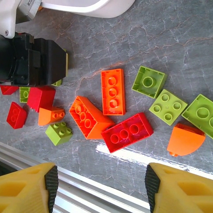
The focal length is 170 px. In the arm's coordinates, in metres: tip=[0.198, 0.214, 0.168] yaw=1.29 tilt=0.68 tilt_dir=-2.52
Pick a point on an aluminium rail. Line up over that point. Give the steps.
Aluminium rail: pixel (68, 186)
Spot straight below the gripper: (165, 127)
Offset right in the picture ≈ -0.169 m
Offset up in the picture ≈ -0.127 m
Picture right, in the arm's axes = (cos(yaw), sin(yaw)) = (cos(1.29), sin(1.29)) = (0.277, 0.961)
Picture up, in the arm's axes = (-sin(yaw), cos(yaw)) = (-0.961, 0.277)
Move = offset right · picture right + offset up · picture up = -0.169 · (0.277, 0.961) + (-0.127) · (-0.961, 0.277) = (0.075, -0.198) m
Goal = tip + move = (0.198, 0.214) + (0.075, -0.198) = (0.273, 0.016) m
Distance to move = √(0.075² + (-0.198)²) = 0.212 m
Lined up already (within 0.02 m)? 0.212 ≥ 0.02, so no
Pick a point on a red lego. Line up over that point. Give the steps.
Red lego: pixel (126, 132)
Spot straight below the gripper: (165, 127)
Offset right in the picture ≈ -0.046 m
Offset up in the picture ≈ -0.009 m
Picture right, in the arm's axes = (cos(yaw), sin(yaw)) = (cos(1.29), sin(1.29)) = (0.277, 0.961)
Picture up, in the arm's axes = (-sin(yaw), cos(yaw)) = (-0.961, 0.277)
Move = offset right · picture right + offset up · picture up = -0.046 · (0.277, 0.961) + (-0.009) · (-0.961, 0.277) = (-0.004, -0.047) m
Goal = tip + move = (0.198, 0.214) + (-0.004, -0.047) = (0.194, 0.167) m
Distance to move = √((-0.004)² + (-0.047)²) = 0.047 m
Lined up already (within 0.02 m)? 0.047 ≥ 0.02, so no
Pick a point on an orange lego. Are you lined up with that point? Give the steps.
Orange lego: pixel (88, 116)
Spot straight below the gripper: (165, 127)
Offset right in the picture ≈ -0.100 m
Offset up in the picture ≈ 0.011 m
Picture right, in the arm's axes = (cos(yaw), sin(yaw)) = (cos(1.29), sin(1.29)) = (0.277, 0.961)
Picture up, in the arm's axes = (-sin(yaw), cos(yaw)) = (-0.961, 0.277)
Move = offset right · picture right + offset up · picture up = -0.100 · (0.277, 0.961) + 0.011 · (-0.961, 0.277) = (-0.038, -0.093) m
Goal = tip + move = (0.198, 0.214) + (-0.038, -0.093) = (0.160, 0.121) m
Distance to move = √((-0.038)² + (-0.093)²) = 0.100 m
Lined up (within 0.02 m)? 0.100 ≥ 0.02, so no
